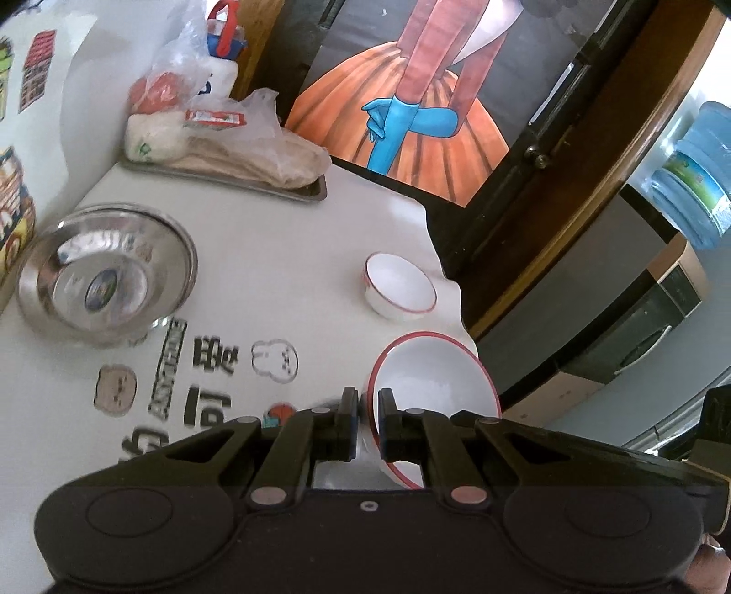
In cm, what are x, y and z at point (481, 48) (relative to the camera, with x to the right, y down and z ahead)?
(28.4, -66.9, 62.9)

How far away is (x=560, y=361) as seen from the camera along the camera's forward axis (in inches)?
31.05

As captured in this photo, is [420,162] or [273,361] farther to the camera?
[420,162]

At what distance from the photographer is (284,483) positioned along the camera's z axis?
62 millimetres

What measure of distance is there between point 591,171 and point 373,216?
0.697 m

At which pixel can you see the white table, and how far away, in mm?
[283,255], 366 mm

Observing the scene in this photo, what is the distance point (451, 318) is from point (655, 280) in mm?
563

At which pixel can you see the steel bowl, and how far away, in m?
[107,274], 0.231 m

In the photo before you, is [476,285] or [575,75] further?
[476,285]

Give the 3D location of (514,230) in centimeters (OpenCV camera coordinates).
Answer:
(46.8, -27.0, 100.4)

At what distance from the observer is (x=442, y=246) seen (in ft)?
3.782

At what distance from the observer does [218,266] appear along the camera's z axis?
31.3 cm

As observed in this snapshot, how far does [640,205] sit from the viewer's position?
62.8 centimetres

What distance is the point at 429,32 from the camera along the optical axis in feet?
1.947

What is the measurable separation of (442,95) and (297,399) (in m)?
0.825

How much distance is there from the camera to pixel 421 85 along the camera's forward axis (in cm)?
70.6

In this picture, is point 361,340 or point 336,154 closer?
point 361,340

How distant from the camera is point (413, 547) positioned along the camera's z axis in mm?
46

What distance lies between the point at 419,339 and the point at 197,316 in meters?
0.193
